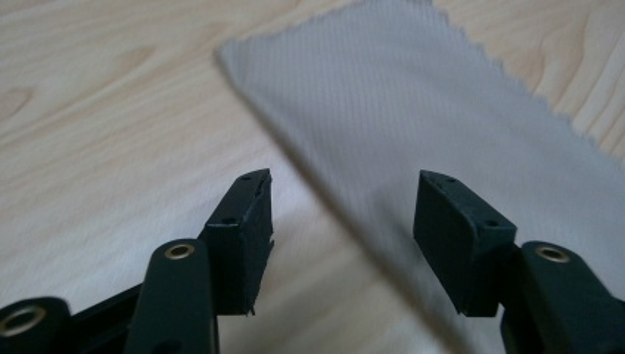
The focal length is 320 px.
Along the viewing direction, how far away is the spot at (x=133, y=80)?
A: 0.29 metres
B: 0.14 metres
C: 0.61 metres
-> B: 0.14 metres
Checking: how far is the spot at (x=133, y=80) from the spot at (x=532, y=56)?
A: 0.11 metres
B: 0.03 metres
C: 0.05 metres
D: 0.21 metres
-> D: 0.21 metres
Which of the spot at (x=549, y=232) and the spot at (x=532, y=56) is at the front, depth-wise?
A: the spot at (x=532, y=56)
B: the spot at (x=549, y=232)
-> B: the spot at (x=549, y=232)
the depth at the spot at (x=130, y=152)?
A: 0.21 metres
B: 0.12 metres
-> B: 0.12 metres
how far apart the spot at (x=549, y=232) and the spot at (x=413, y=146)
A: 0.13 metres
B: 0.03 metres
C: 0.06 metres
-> C: 0.06 metres
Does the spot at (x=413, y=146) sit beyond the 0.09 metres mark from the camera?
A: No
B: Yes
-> B: Yes
